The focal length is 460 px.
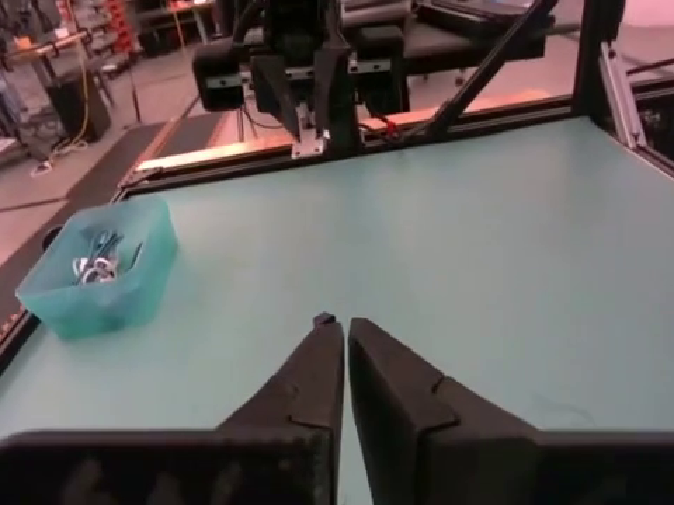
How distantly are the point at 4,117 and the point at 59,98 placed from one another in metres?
0.498

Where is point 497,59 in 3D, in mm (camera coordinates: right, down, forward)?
(222, -268, 647)

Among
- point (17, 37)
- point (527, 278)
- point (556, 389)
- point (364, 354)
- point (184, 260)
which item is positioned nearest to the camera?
point (364, 354)

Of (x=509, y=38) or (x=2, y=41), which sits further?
(x=2, y=41)

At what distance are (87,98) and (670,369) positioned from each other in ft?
14.697

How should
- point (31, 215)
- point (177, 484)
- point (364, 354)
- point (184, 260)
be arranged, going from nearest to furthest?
1. point (177, 484)
2. point (364, 354)
3. point (184, 260)
4. point (31, 215)

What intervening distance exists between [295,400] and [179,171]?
0.780 meters

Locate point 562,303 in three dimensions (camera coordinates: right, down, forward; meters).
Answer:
(0.187, 0.043, 0.392)

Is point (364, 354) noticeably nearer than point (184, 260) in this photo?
Yes

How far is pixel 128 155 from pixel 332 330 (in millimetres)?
3847

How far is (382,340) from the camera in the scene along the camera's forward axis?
92 millimetres

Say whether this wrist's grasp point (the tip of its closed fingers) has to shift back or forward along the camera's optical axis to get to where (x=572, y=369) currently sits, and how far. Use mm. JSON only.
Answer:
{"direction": "forward", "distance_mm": 229}

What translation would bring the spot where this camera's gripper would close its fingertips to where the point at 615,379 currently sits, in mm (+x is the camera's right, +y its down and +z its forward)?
(190, 68, 216)

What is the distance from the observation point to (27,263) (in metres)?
2.359

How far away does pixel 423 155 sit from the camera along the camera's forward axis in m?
0.676

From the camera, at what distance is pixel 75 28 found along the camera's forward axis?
4003mm

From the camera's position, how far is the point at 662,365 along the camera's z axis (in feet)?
1.083

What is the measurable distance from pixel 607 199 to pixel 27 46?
4682 mm

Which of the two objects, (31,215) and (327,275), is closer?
(327,275)

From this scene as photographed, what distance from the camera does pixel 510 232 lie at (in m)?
0.488

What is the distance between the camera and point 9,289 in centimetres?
216.1

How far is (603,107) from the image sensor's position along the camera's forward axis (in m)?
0.654

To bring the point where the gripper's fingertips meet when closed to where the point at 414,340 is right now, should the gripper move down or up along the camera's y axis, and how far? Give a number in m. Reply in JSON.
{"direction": "down", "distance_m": 0.053}

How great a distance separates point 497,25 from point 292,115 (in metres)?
0.707

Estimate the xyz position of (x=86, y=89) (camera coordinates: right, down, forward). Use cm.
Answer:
(-219.1, -143.1, 381.3)

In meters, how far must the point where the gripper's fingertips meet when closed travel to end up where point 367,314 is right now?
0.313

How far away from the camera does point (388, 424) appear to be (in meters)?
0.074
